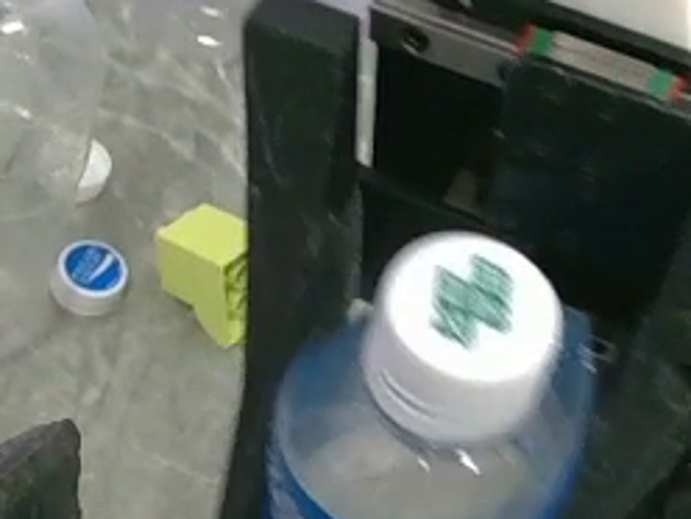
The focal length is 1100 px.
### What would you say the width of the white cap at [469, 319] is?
Best guess: 3.0 cm.

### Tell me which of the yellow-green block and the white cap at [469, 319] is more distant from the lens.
the yellow-green block

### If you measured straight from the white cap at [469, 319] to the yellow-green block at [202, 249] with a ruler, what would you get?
31.8 cm or so.

